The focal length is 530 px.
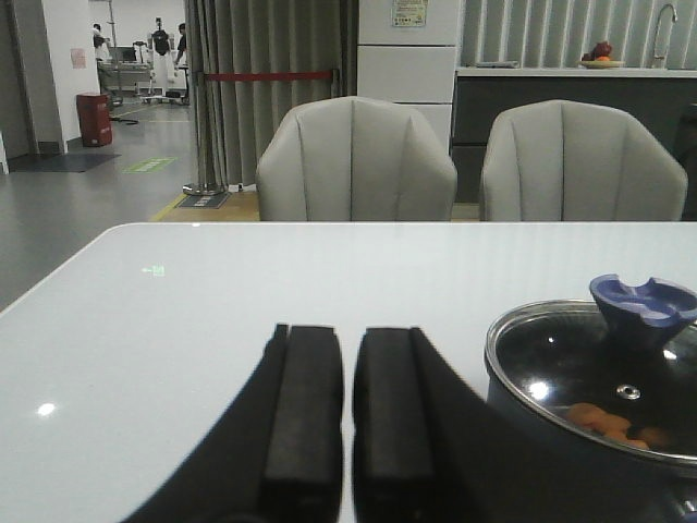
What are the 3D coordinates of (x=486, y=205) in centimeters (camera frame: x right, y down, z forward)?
(31.7, -7.4, 123.6)

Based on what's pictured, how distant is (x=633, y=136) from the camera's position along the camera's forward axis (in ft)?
4.207

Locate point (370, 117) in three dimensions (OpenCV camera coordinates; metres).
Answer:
(0.055, -0.304, 1.353)

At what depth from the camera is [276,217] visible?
1258 millimetres

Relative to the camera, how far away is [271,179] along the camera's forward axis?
4.056 ft

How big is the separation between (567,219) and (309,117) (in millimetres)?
693

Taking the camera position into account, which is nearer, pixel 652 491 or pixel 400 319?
pixel 652 491

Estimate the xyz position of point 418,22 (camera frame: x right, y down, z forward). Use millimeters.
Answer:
(376, -1163, 2906)

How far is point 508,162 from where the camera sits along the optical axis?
49.88 inches

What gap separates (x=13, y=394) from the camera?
44.2 cm

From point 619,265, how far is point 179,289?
1.897 ft

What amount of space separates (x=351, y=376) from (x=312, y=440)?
40.1cm

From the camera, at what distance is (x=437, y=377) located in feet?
0.295

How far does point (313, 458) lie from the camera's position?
76 millimetres

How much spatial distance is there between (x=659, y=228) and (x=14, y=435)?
92.1cm

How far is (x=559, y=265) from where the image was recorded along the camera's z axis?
729 millimetres

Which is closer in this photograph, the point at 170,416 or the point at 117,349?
the point at 170,416

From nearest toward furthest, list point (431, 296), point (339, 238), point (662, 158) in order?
point (431, 296)
point (339, 238)
point (662, 158)

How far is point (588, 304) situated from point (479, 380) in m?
0.120

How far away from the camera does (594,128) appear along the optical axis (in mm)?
1320

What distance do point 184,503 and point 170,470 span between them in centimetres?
34.4

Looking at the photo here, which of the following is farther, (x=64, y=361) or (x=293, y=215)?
(x=293, y=215)

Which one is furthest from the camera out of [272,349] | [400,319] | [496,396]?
[400,319]
